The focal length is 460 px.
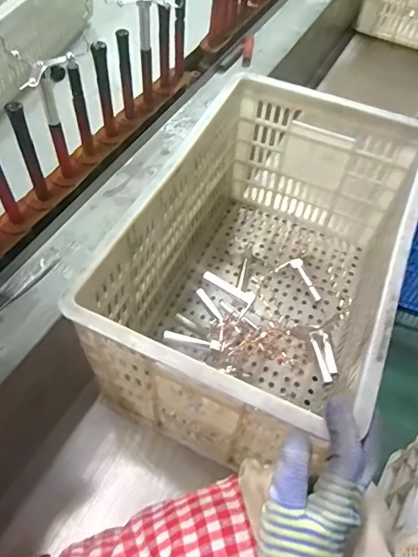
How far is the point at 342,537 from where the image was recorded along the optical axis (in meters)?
0.351

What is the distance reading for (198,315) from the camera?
0.738 m

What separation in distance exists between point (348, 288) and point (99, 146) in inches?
18.33

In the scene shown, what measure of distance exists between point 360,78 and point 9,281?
1055 millimetres

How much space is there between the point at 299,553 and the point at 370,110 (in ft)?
1.842

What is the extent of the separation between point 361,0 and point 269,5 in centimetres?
45.0

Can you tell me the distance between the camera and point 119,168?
0.690 metres

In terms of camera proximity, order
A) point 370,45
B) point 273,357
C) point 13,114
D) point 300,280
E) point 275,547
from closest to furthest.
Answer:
point 275,547 → point 13,114 → point 273,357 → point 300,280 → point 370,45

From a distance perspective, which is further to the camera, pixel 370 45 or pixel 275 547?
pixel 370 45

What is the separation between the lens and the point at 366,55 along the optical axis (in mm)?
1269

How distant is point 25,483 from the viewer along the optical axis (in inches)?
24.07

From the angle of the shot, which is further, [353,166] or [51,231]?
[353,166]

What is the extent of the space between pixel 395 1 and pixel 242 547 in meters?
1.386

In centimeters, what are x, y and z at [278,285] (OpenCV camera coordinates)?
(11.6, 1.1, 77.0)

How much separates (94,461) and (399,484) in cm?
79.3

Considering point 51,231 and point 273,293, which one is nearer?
point 51,231

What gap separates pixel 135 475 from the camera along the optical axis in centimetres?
61.3

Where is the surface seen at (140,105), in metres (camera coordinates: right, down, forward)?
(-0.113, -0.287, 0.742)

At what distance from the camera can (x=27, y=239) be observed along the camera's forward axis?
58.2 cm

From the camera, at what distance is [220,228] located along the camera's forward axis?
848 mm

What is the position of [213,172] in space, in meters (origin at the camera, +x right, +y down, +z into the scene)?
(0.007, -0.173, 0.742)

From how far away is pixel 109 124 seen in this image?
2.273 feet

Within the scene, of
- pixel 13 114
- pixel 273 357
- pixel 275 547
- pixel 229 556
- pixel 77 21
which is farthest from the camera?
pixel 77 21
